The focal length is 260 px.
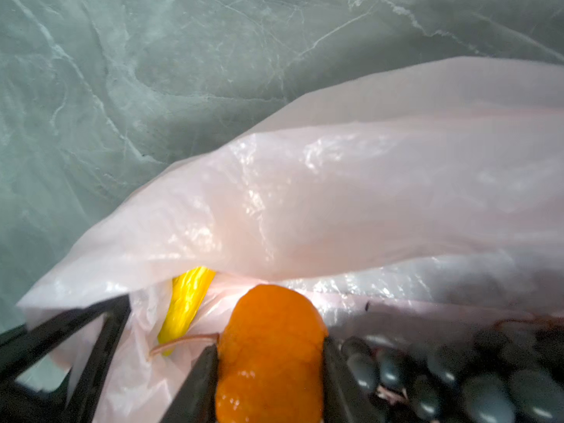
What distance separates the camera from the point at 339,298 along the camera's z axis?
0.181m

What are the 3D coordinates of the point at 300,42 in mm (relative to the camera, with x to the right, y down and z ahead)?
(13, -117, 192)

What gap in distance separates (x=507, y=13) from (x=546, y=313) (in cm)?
17.1

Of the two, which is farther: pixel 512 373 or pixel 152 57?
pixel 152 57

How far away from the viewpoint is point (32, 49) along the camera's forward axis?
0.243m

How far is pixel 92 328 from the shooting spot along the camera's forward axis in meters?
0.130

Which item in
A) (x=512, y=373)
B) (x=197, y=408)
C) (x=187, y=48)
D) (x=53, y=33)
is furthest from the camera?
(x=53, y=33)

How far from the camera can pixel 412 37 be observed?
0.579 ft

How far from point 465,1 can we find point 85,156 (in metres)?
0.313

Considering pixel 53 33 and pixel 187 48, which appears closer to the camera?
pixel 187 48

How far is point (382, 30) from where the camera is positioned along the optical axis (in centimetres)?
18.0

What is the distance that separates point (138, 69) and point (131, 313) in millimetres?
192

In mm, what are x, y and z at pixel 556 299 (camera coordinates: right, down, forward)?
(157, 48, 160)

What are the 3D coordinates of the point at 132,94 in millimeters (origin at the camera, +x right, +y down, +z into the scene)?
(-133, -97, 218)

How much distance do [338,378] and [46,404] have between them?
0.134 meters

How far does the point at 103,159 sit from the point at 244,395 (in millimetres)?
231

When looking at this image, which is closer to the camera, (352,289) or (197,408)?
(197,408)

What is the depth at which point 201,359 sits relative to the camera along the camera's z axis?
0.081 meters

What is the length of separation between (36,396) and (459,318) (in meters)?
0.228

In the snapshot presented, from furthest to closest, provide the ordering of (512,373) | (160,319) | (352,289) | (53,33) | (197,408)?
(53,33)
(352,289)
(160,319)
(512,373)
(197,408)

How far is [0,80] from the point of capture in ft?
0.821

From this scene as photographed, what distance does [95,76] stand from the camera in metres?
0.227

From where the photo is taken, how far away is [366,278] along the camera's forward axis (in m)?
0.179
